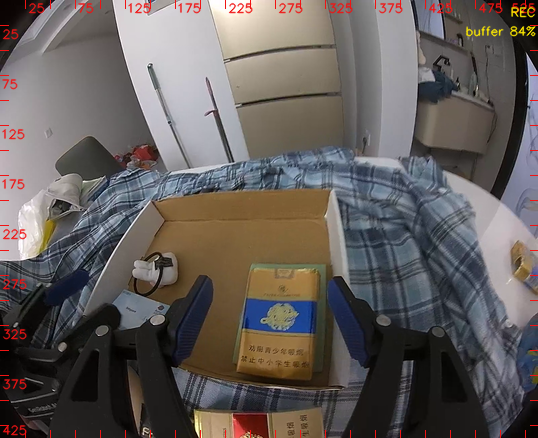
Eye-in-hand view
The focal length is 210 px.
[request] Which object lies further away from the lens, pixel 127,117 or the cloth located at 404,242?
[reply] pixel 127,117
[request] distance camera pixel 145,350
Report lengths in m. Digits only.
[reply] 0.05
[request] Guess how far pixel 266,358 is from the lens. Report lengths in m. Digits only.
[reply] 0.12
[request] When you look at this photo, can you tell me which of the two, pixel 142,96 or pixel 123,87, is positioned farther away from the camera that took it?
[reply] pixel 123,87
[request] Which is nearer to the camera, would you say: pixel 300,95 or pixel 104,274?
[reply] pixel 104,274
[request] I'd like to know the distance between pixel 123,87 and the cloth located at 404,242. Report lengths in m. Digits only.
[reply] 3.64
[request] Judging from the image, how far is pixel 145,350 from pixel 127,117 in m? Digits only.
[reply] 3.47
